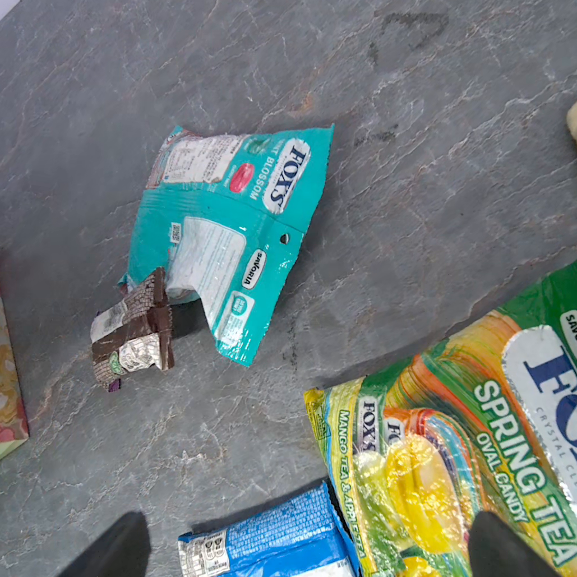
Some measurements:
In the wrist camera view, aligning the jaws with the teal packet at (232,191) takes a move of 3.9 cm to the left and 5.1 cm up.
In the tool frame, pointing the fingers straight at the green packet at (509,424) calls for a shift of 8.9 cm to the right and 2.4 cm down.
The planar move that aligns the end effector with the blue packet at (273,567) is 1.7 cm to the left and 12.9 cm down.
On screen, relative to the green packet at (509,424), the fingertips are lower.
